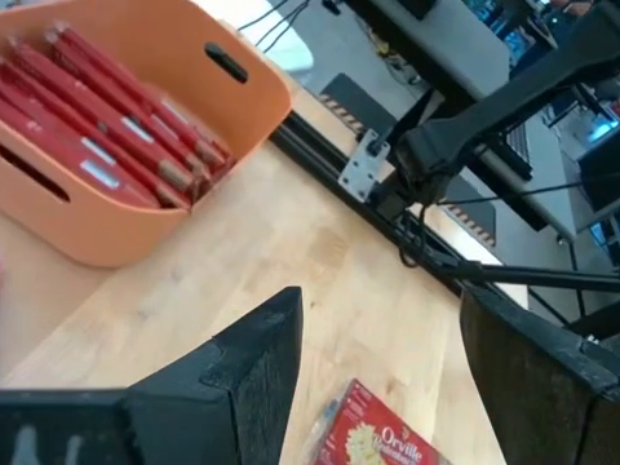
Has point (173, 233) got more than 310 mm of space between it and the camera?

yes

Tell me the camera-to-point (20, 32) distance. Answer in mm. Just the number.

329

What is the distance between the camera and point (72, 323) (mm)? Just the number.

341

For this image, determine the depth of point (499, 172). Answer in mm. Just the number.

867

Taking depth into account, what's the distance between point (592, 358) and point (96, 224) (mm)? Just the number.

317

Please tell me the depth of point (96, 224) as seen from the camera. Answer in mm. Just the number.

311

